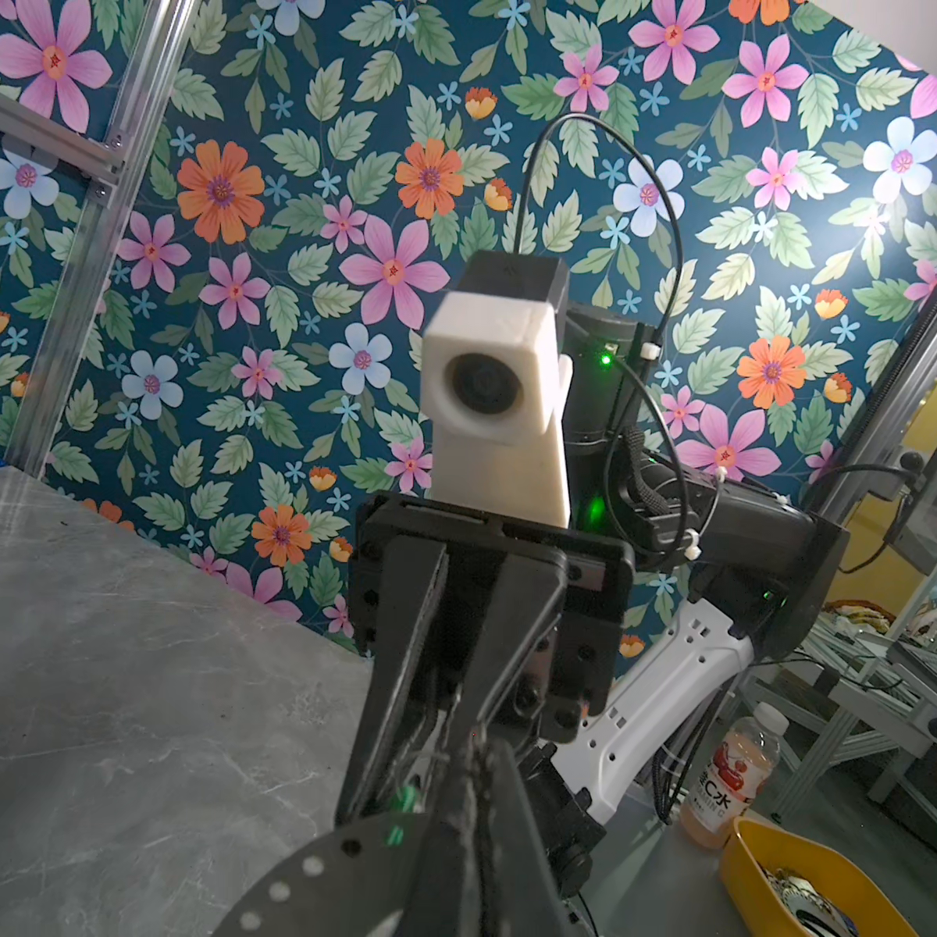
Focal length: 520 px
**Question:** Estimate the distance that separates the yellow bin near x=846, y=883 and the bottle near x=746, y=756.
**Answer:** Approximately 24 cm.

